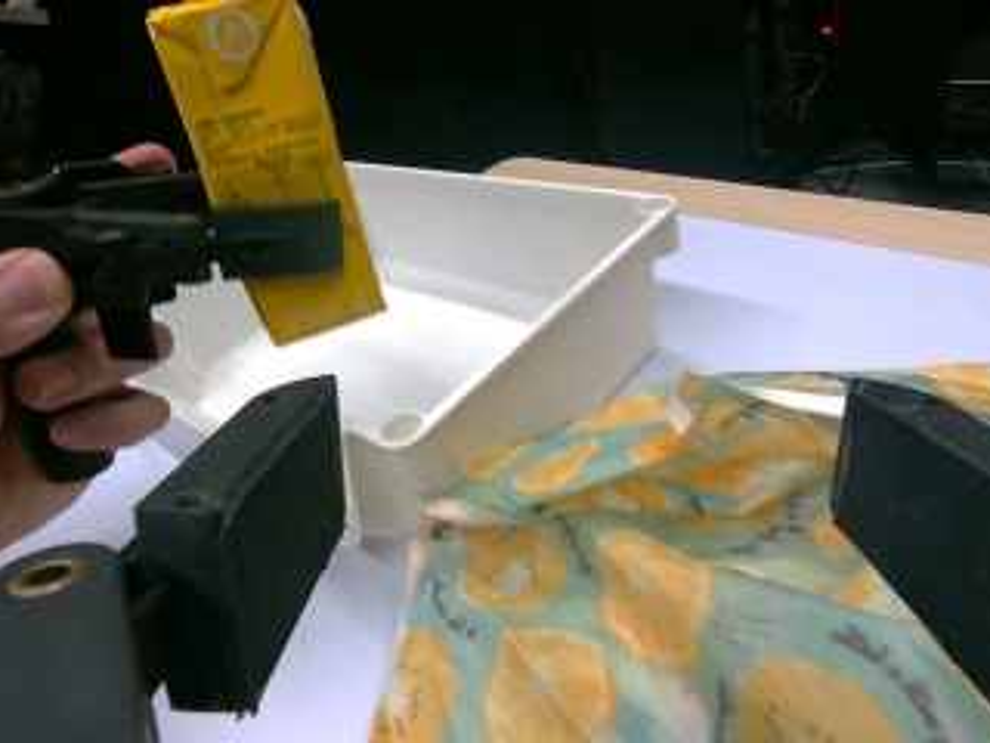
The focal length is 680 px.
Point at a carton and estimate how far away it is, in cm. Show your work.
Location: (258, 153)
Opposite edges: (205, 181), (334, 138)
Apparent size = √((334 - 205)² + (181 - 138)²) = 136 px
Real size ≈ 4.1 cm
Distance = focal length × real size / apparent size = 680 × 4.1 / 136 = 20.5 cm
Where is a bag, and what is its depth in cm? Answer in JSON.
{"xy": [648, 524], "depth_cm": 24.4}
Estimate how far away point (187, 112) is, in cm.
19.7
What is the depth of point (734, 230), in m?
0.446
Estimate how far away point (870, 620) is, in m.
0.171
